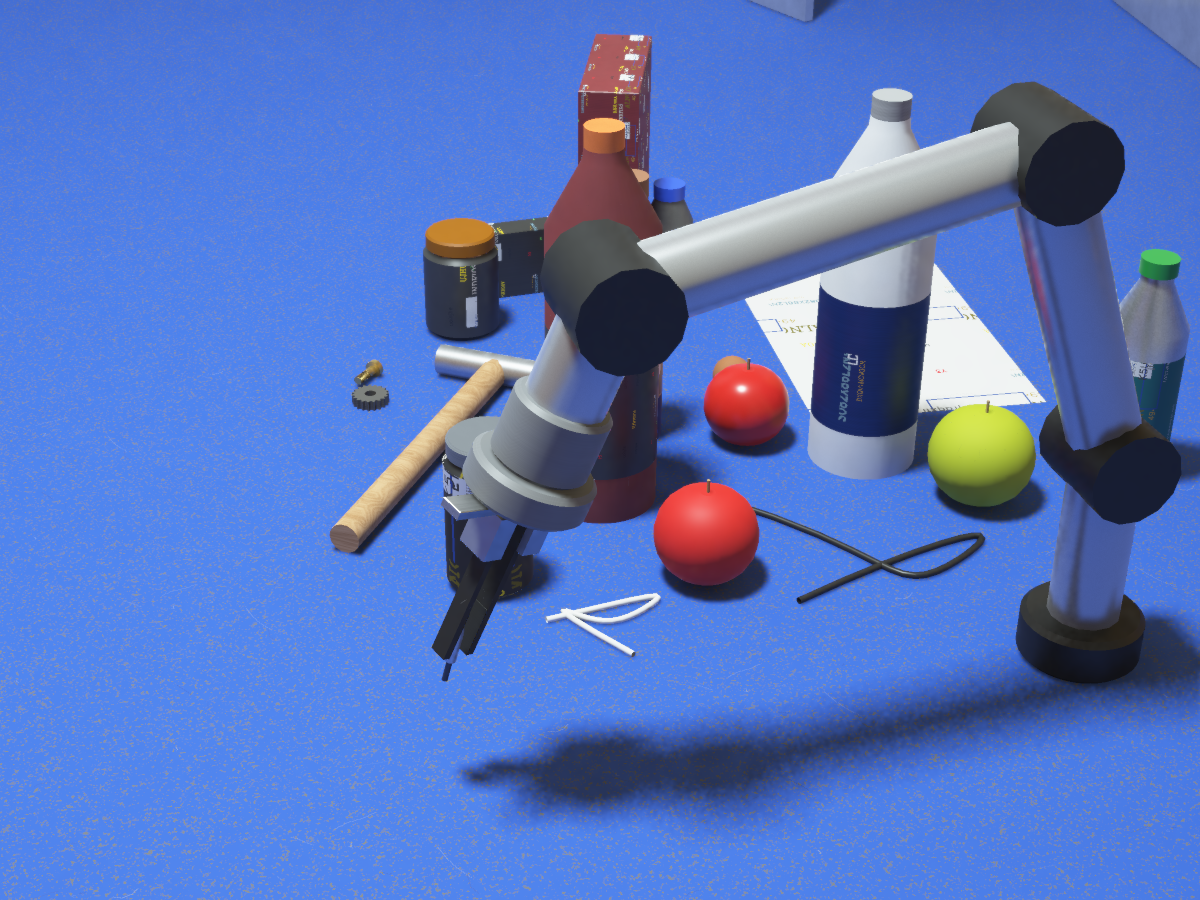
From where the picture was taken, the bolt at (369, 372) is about 1.66 m away.
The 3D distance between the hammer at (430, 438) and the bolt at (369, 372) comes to 0.16 m.
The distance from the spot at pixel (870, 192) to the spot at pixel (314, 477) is 0.62 m.
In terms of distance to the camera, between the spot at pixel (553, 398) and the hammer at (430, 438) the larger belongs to the hammer at (430, 438).
